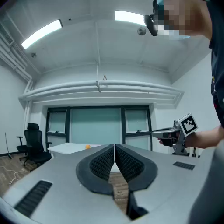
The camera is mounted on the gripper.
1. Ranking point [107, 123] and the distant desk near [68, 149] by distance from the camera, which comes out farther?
Point [107, 123] is more distant.
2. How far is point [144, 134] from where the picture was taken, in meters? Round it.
Around 1.88 m.
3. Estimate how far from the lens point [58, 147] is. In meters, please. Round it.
Estimated at 1.00 m.
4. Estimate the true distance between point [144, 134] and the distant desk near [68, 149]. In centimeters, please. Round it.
They're about 201 cm apart.
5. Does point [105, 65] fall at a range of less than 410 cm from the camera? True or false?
true
